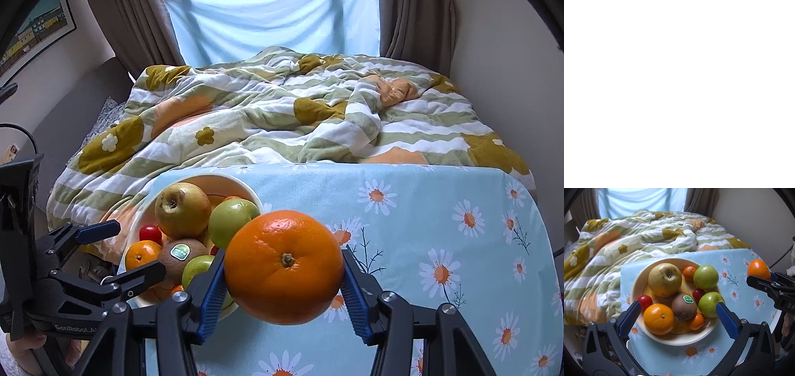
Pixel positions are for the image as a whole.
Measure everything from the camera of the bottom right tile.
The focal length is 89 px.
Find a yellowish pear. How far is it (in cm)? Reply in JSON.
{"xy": [664, 280], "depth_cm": 15.6}
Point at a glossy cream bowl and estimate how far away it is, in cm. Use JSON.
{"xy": [679, 339], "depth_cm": 13.6}
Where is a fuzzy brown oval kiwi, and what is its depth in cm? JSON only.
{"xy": [684, 305], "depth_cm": 14.6}
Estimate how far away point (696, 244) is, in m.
0.640
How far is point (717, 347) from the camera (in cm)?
14.9
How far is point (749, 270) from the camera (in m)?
0.118
